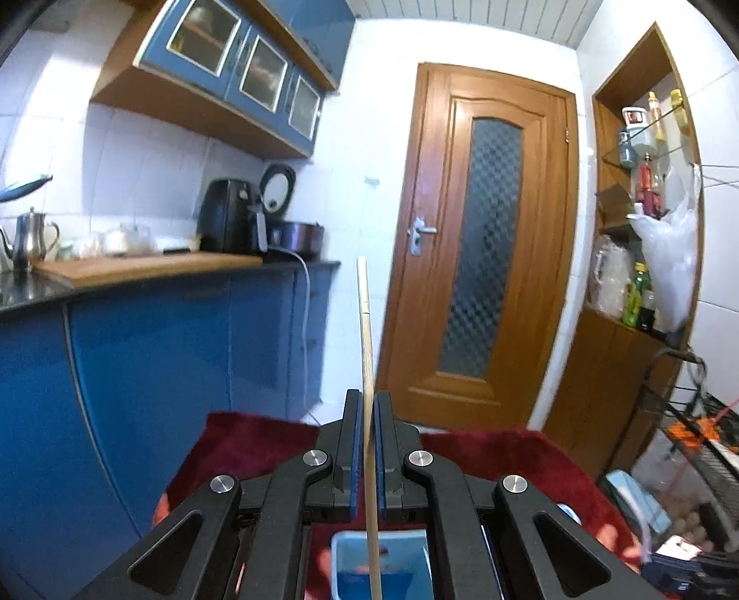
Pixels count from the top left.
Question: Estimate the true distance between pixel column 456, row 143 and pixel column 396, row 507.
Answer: 1.50 m.

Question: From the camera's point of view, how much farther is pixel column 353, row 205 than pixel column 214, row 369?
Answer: 0.72 m.

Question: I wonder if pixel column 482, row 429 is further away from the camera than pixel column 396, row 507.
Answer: Yes.

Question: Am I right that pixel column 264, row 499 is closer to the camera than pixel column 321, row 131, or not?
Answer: Yes.

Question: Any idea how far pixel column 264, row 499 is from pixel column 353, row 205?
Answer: 1.47 m.

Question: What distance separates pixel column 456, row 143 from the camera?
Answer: 1.26 m.

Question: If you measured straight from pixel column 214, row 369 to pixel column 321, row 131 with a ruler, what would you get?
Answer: 1.30 m.

